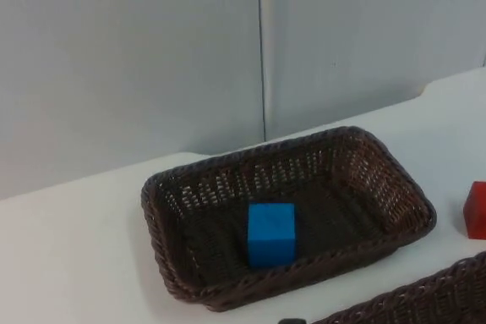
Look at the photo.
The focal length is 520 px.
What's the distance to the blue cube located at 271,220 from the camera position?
The camera is 21.5 inches from the blue cube located at 271,220.
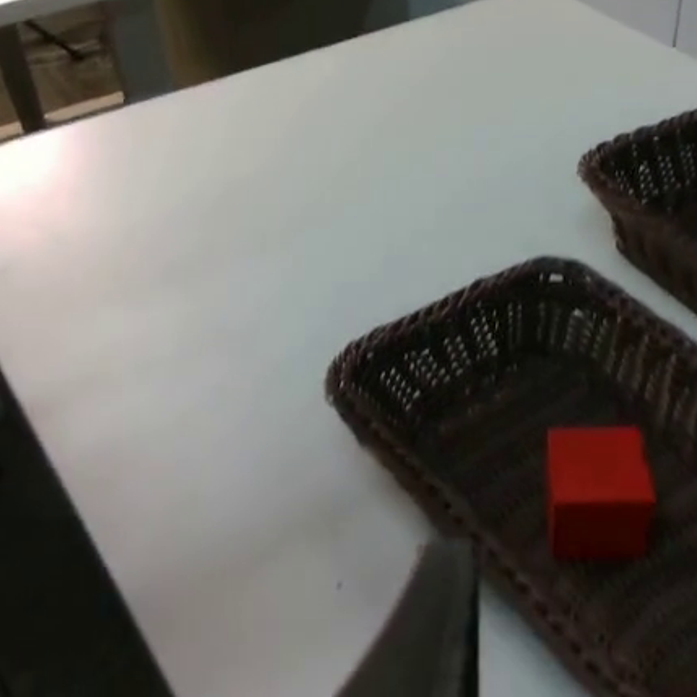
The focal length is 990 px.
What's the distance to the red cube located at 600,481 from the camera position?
The camera is 19.5 inches from the red cube located at 600,481.
